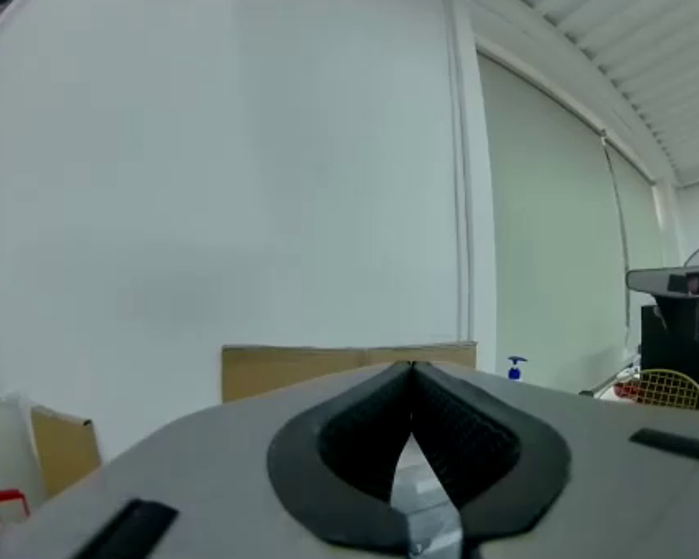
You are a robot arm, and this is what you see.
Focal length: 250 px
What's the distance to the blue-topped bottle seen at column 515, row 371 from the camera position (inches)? The depth is 21.0 in.
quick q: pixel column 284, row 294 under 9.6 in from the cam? no
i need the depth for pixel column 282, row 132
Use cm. It's roughly 56.8 cm from the lens.
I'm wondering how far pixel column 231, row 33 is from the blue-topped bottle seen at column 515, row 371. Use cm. About 125.5 cm apart.
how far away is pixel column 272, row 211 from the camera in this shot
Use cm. Depth: 56.3 cm.
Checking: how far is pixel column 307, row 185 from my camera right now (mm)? 580 mm from the camera.
